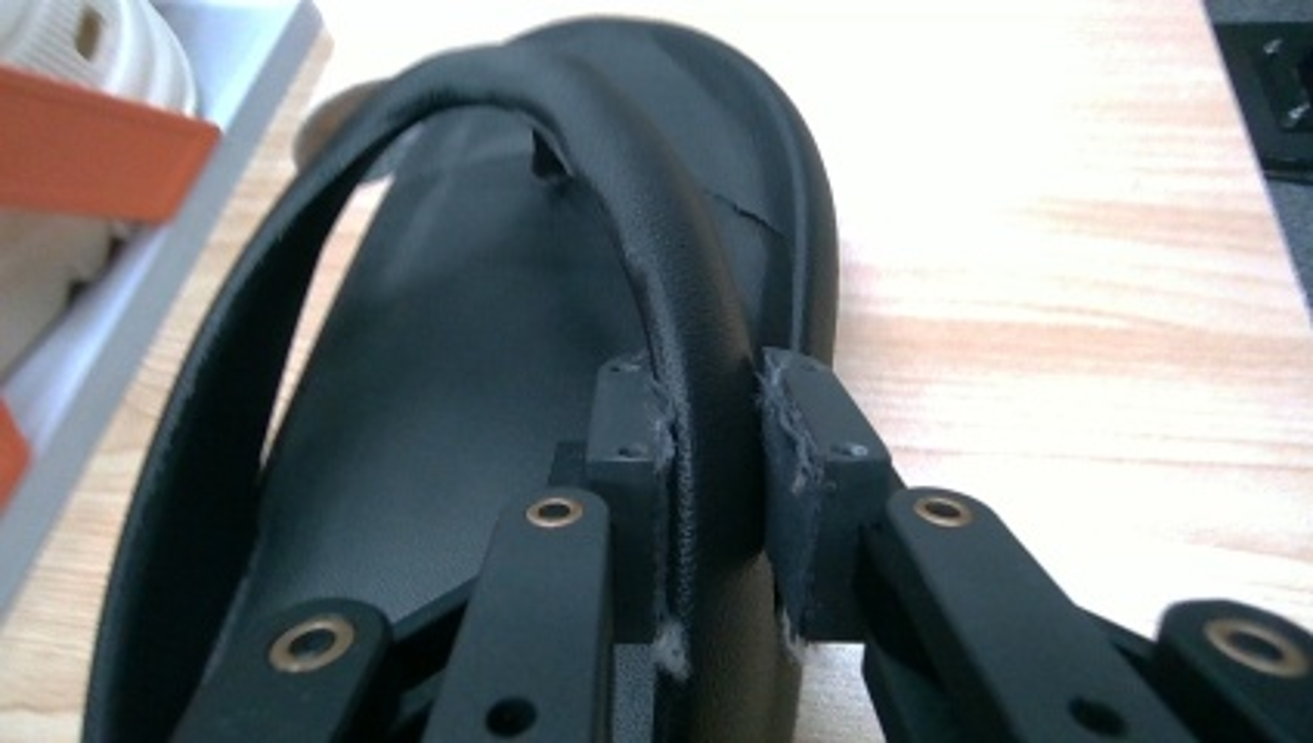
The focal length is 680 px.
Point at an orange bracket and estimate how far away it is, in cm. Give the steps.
Position in the image: (103, 156)
Endpoints: (82, 213), (111, 96)
Span in the image = √((111 - 82)² + (213 - 96)²) = 121 px
Physical span ≈ 3.1 cm
Distance = focal length × physical span / span in the image = 680 × 3.1 / 121 = 17.4 cm
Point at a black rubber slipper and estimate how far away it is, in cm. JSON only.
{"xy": [605, 122], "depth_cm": 10.8}
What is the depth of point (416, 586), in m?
0.134
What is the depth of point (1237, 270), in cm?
15.2
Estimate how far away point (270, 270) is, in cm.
16.5
